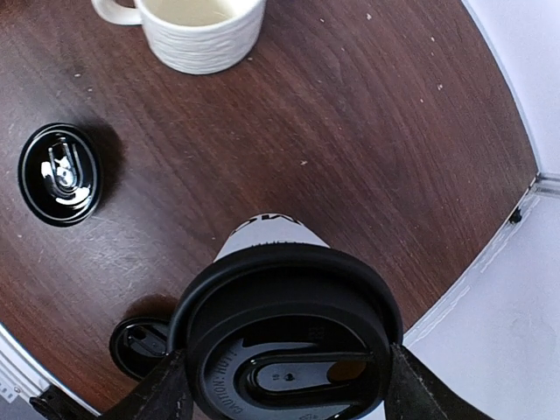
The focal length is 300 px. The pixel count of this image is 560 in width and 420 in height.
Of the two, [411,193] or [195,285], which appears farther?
[411,193]

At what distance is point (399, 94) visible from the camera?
0.278 m

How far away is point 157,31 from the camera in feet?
0.520

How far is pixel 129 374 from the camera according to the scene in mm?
239

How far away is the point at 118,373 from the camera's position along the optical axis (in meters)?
0.260

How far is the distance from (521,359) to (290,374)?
0.338m

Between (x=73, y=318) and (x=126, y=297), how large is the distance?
74mm

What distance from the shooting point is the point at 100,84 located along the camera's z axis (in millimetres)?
214

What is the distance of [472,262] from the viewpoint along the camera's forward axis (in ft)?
1.120

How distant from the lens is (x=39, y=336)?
0.232m

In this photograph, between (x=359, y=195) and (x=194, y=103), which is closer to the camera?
(x=194, y=103)

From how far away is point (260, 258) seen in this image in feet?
0.293

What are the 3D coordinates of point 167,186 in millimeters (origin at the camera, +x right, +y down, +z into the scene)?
(-101, -18, 244)

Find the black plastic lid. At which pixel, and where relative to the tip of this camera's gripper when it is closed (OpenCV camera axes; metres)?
(289, 315), offset (0.000, -0.024, -0.013)

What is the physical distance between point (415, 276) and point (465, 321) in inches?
5.13

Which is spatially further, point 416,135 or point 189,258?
point 416,135

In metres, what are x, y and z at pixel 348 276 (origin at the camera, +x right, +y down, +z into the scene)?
(0.021, 0.022, 0.092)

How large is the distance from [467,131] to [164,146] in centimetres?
33.5
